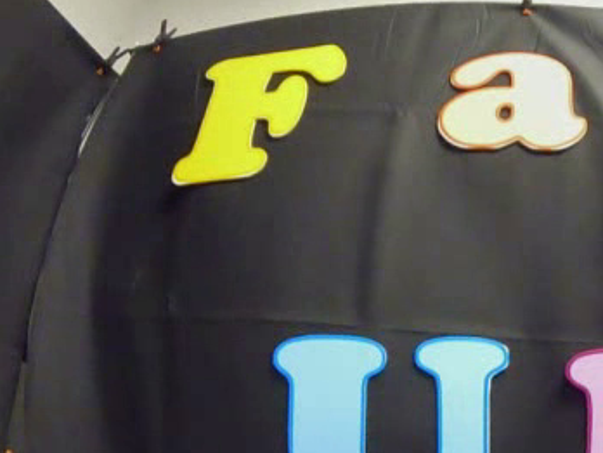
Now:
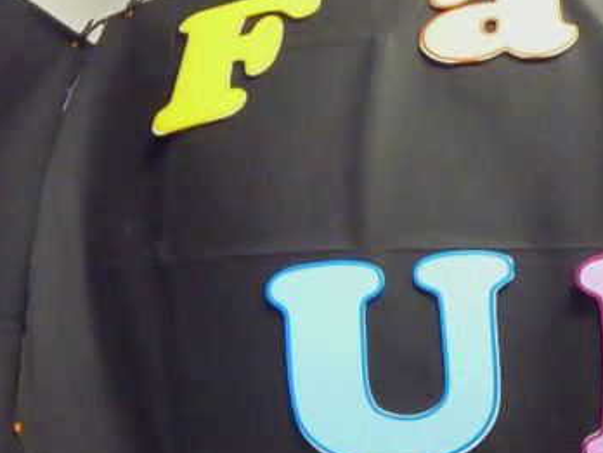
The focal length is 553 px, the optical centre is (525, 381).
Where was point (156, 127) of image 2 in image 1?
[176, 176]
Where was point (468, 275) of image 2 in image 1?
[466, 360]
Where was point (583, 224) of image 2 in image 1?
[576, 318]
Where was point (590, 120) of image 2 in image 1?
[590, 215]
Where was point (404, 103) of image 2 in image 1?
[418, 183]
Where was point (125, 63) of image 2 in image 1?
[148, 101]
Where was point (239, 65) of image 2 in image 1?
[263, 123]
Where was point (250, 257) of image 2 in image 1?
[258, 322]
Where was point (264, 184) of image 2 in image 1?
[278, 250]
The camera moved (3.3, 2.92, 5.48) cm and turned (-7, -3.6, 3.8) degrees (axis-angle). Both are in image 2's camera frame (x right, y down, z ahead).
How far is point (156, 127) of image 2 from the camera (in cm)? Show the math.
In image 1: (176, 176)
Lens distortion: too large to triangulate
Depth by eye: about 64.8 cm
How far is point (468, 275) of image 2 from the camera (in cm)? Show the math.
In image 1: (466, 360)
Lens distortion: too large to triangulate
Depth by eye: about 67.5 cm
